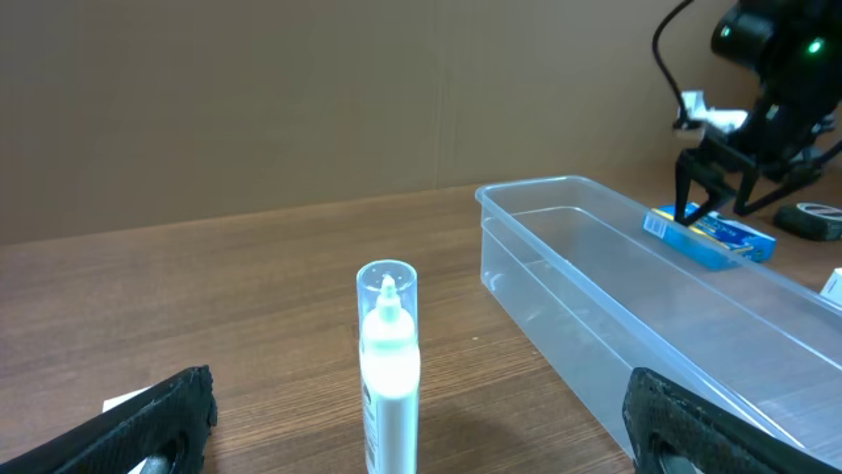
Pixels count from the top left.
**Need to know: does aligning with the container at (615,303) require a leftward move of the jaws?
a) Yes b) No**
b) No

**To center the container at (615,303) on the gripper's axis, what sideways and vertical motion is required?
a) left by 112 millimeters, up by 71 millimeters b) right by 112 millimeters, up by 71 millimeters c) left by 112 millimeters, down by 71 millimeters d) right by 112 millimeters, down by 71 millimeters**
d) right by 112 millimeters, down by 71 millimeters

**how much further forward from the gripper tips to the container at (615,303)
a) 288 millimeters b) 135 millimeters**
b) 135 millimeters

